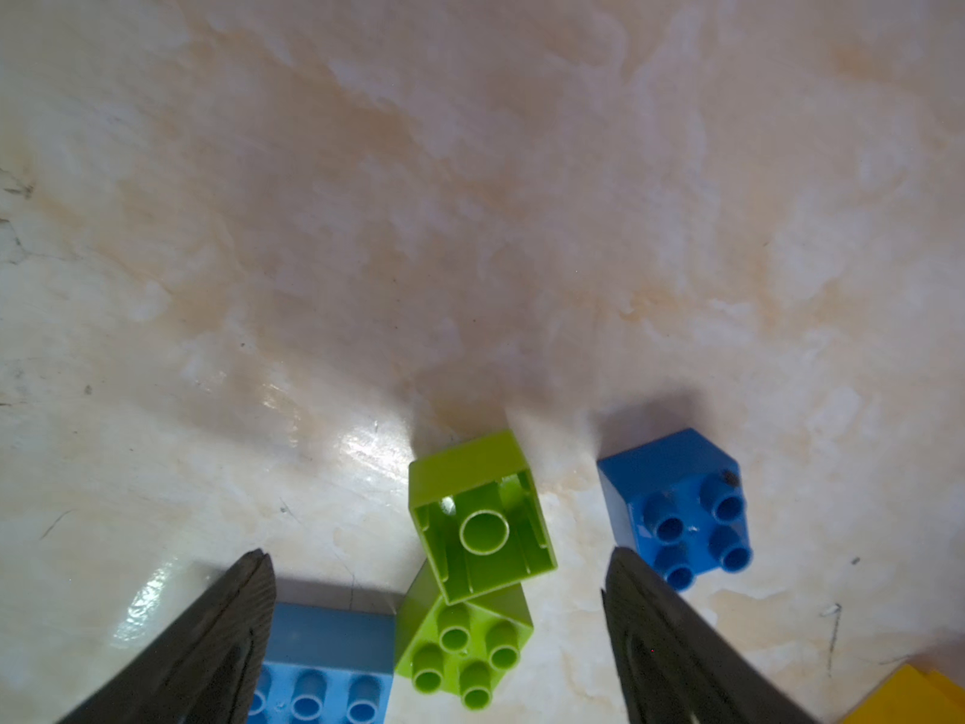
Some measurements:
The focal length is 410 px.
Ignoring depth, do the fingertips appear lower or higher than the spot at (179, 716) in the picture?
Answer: higher
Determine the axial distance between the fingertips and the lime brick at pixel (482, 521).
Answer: ~17 mm
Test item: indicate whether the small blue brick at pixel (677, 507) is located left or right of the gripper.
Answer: right
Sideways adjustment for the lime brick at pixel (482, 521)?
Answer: 14 mm to the right
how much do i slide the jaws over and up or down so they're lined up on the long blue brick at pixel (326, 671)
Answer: 31 mm to the left, 46 mm down
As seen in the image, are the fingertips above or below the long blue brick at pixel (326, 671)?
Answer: above
